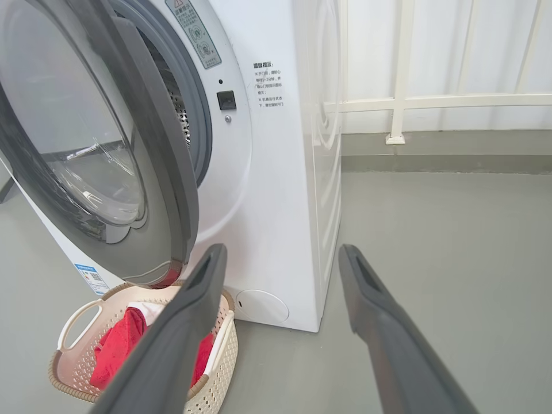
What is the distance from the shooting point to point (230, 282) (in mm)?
495

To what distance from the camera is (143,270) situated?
0.349 m

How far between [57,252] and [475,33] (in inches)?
57.60

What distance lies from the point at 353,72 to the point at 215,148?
782 mm

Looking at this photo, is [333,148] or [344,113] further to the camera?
[344,113]

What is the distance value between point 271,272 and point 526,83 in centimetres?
101.9

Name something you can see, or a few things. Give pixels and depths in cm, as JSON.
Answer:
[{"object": "washing machine", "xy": [274, 201], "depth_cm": 36.7}, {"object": "white railing", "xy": [401, 104], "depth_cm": 94.1}]

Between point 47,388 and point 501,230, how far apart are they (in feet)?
3.438

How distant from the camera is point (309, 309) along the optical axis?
0.467 metres

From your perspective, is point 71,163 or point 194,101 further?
point 71,163

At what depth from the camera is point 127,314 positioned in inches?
16.69

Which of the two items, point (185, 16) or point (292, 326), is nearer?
point (185, 16)

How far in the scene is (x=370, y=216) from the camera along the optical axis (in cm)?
80.0

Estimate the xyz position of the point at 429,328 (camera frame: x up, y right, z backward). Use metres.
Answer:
(-0.219, 0.275, -0.505)

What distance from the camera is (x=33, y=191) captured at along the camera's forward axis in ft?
1.522

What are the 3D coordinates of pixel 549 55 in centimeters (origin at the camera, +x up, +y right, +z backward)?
(45.3, 81.8, -80.2)

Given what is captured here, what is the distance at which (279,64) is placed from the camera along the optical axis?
277 mm

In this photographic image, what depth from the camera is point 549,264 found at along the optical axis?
0.579 meters
